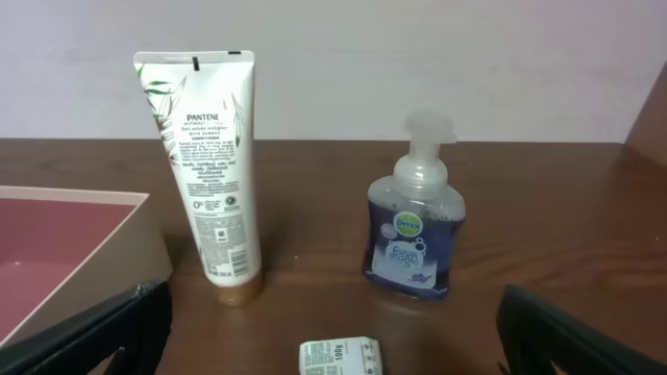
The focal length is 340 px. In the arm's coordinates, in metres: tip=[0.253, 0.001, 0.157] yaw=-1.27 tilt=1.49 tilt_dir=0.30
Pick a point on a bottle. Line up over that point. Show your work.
Bottle: at (415, 203)
Where the gripper would land: below the image
Error right in the image ~ 0.065 m
Error up in the image ~ 0.164 m
Image right, in the arm's axes = (cos(yaw), sin(yaw)) = (cos(-1.27), sin(-1.27)) = (0.296, -0.955)
Image up, in the arm's axes = (-sin(yaw), cos(yaw)) = (0.955, 0.296)
Move = error right * image right + error up * image up = 0.065 * (0.296, -0.955) + 0.164 * (0.955, 0.296) = (0.176, -0.014) m
New position = tip + move = (0.253, 0.001) + (0.176, -0.014) = (0.429, -0.013) m
Length of the move = sqrt(0.176**2 + (-0.014)**2) = 0.177 m
Already lined up (within 0.02 m)? 0.177 >= 0.02, so no
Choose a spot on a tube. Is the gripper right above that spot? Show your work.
Tube: at (198, 84)
Where the gripper would land: below the image
Error right in the image ~ -0.085 m
Error up in the image ~ 0.157 m
Image right, in the arm's axes = (cos(yaw), sin(yaw)) = (cos(-1.27), sin(-1.27)) = (0.296, -0.955)
Image up, in the arm's axes = (-sin(yaw), cos(yaw)) = (0.955, 0.296)
Move = error right * image right + error up * image up = -0.085 * (0.296, -0.955) + 0.157 * (0.955, 0.296) = (0.125, 0.128) m
New position = tip + move = (0.253, 0.001) + (0.125, 0.128) = (0.378, 0.129) m
Length of the move = sqrt(0.125**2 + 0.128**2) = 0.179 m
Lined up (within 0.02 m)? 0.179 >= 0.02, so no
